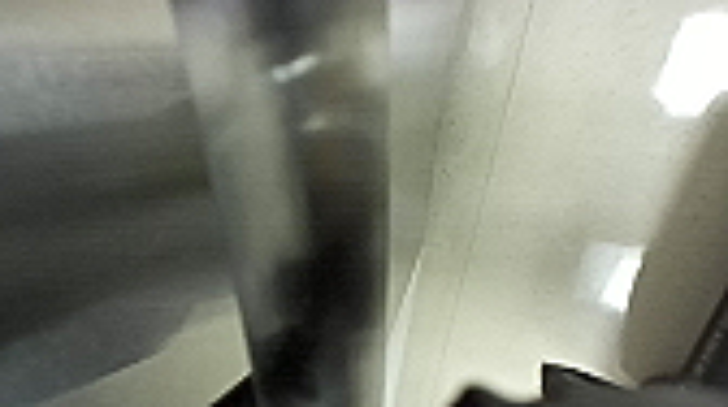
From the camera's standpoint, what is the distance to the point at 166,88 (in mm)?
115

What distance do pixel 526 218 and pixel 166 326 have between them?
807 millimetres

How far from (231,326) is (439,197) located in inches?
29.38

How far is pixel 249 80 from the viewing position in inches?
2.24

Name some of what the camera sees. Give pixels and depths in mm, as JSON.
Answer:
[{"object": "thick grey bar", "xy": [292, 197], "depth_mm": 64}]

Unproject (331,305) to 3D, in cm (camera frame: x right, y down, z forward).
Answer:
(-0.6, 1.9, 7.4)

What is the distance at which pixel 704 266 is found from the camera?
74.7 cm

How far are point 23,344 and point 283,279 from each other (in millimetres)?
96

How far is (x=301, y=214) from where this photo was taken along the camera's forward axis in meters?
0.065

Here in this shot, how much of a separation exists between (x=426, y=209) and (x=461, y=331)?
37.6 centimetres

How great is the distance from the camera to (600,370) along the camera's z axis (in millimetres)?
870

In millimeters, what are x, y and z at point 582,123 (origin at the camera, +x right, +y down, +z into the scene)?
(408, -149, 726)

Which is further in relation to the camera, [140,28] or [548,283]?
[548,283]

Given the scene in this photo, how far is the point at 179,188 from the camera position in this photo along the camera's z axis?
0.134 m

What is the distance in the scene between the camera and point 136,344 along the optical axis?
0.141 metres

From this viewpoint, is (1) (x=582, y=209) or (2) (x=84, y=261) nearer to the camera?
(2) (x=84, y=261)

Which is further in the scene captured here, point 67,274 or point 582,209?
point 582,209

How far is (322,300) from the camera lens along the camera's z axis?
7.3 cm
